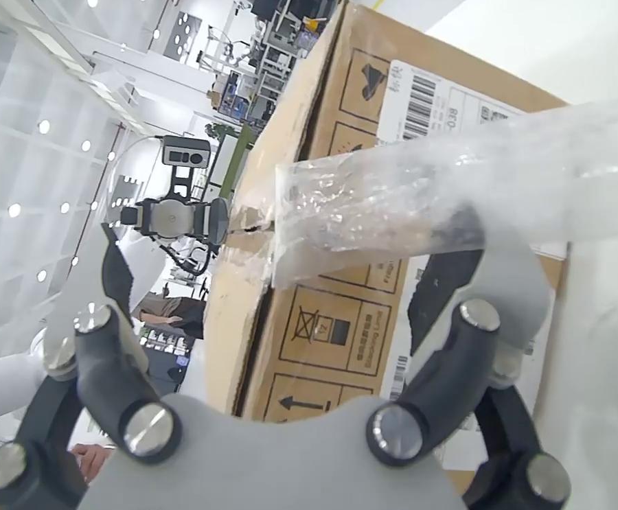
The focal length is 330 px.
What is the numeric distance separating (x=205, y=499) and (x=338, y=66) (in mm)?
156

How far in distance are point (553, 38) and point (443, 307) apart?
26.2cm

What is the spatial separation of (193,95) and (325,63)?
6657 millimetres

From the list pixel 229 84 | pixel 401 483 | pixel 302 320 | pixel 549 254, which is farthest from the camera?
pixel 229 84

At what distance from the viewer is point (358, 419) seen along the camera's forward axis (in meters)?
0.066

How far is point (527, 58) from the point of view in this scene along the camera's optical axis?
0.789 ft

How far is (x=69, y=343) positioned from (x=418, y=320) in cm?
9.2

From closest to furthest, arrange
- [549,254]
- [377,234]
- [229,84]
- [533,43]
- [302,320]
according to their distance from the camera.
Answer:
[377,234], [302,320], [549,254], [533,43], [229,84]

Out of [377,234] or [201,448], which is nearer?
[201,448]

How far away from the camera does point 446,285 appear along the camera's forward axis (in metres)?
0.091

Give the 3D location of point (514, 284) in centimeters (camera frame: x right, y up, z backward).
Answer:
(5.0, -0.7, -8.3)

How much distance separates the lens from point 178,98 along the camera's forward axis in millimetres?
5714

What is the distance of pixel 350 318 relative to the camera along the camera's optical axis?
5.86 inches

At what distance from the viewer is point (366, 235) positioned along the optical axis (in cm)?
10.1

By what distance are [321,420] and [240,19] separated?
7.033m

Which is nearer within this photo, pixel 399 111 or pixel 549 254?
pixel 399 111

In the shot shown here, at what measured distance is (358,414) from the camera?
66 mm

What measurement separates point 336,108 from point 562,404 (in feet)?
0.633

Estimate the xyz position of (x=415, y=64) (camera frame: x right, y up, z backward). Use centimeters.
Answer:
(5.2, 9.3, -15.2)

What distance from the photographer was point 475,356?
0.074m

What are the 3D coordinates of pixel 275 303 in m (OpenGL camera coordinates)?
(-0.015, -0.020, -0.139)

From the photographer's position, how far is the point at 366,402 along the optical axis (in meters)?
0.068
